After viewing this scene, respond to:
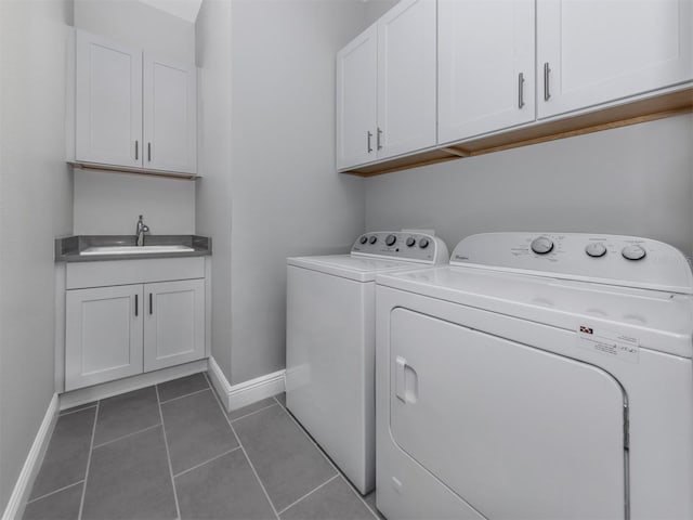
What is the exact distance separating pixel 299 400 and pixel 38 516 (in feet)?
3.32

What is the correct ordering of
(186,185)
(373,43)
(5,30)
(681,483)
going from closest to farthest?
(681,483) < (5,30) < (373,43) < (186,185)

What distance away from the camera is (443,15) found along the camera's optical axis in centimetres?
133

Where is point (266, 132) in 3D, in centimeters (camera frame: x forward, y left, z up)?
(178, 48, 76)

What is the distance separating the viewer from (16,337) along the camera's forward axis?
42.4 inches

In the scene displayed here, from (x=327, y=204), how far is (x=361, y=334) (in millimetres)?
1154

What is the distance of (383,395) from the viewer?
107cm

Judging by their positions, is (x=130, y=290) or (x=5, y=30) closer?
(x=5, y=30)

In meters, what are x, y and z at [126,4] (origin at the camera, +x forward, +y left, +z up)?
(2.27, 1.68, 1.94)

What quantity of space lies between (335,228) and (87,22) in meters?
2.33

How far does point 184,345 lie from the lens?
2.08 metres

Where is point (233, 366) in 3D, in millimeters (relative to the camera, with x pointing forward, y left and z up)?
(1720, 653, -615)

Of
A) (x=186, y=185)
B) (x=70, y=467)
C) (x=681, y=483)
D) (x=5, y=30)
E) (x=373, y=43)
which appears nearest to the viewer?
(x=681, y=483)

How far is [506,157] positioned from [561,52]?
48 centimetres

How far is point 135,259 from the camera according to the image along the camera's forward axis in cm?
190

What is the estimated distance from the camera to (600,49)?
0.94 meters

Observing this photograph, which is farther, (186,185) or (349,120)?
(186,185)

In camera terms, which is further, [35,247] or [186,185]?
[186,185]

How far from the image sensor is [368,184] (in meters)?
2.24

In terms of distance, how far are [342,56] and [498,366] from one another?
2.06 m

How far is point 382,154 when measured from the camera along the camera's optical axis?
5.53 feet

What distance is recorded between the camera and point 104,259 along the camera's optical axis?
180cm

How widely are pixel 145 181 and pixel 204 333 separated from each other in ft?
4.37
